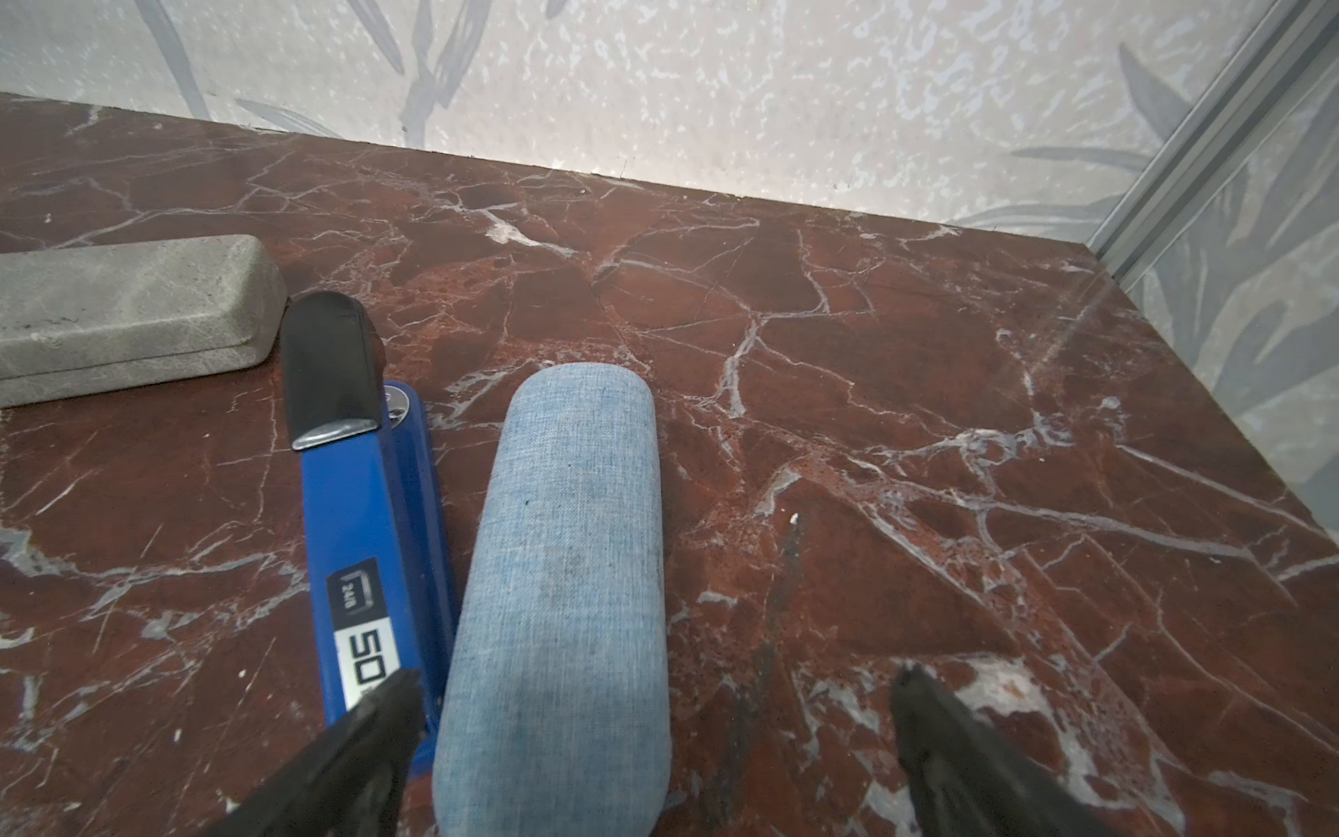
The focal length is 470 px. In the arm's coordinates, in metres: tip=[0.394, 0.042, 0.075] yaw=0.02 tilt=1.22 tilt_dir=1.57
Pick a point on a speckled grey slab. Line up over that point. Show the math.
Speckled grey slab: at (118, 315)
Going straight down, the gripper lands at: (637, 733)
Gap right in the image ~ -0.221 m
Gap up in the image ~ 0.140 m
Image right, in the arm's axes = (cos(yaw), sin(yaw)) = (cos(0.02), sin(0.02)) = (1.000, 0.020)
Image up, in the arm's axes = (-sin(yaw), cos(yaw)) = (-0.020, 1.000)
Move = gap right * image right + gap up * image up = -0.221 * (1.000, 0.020) + 0.140 * (-0.020, 1.000) = (-0.224, 0.136) m
New position = tip + move = (0.394, 0.042) + (-0.224, 0.136) = (0.170, 0.178) m
Distance to move = sqrt((-0.224)**2 + 0.136**2) = 0.262 m
Lined up before moving (within 0.02 m)? 0.262 >= 0.02, so no
